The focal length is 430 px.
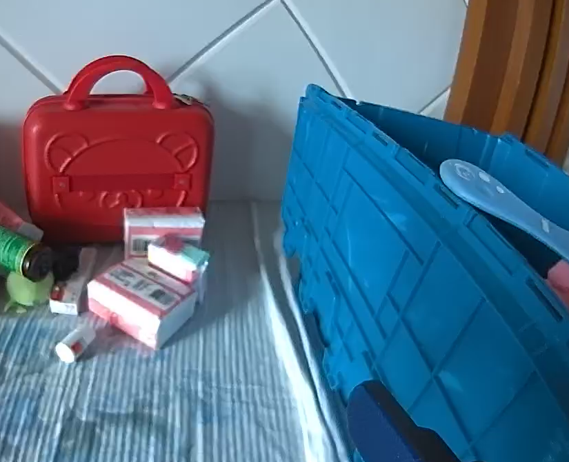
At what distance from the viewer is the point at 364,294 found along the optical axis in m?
0.360

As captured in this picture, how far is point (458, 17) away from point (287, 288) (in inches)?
28.69

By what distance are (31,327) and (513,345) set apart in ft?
1.617

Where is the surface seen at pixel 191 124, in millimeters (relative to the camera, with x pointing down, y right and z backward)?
(-149, -124, -568)

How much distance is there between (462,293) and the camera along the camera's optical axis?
240 mm

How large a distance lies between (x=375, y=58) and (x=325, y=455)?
2.353 ft

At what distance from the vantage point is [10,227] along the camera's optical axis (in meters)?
0.484

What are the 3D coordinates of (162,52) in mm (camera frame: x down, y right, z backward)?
(-302, -189, -646)

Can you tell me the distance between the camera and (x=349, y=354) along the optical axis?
0.384m

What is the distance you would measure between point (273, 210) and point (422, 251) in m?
0.555

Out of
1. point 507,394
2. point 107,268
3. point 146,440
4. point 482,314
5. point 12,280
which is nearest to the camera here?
point 507,394

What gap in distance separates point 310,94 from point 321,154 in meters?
0.104

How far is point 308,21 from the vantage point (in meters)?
0.716

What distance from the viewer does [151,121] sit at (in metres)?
0.542

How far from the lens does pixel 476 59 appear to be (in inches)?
30.44

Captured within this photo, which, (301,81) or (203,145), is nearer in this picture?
(203,145)

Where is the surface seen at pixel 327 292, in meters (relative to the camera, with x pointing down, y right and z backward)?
(0.064, 0.047, -0.450)

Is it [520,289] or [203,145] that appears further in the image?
[203,145]

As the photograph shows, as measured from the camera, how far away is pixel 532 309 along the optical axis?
0.192 metres

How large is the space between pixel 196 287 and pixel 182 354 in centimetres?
9.5

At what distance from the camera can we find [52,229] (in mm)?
552

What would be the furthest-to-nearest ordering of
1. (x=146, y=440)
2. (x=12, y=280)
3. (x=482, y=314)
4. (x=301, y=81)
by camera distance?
(x=301, y=81)
(x=12, y=280)
(x=146, y=440)
(x=482, y=314)

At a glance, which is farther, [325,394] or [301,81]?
[301,81]
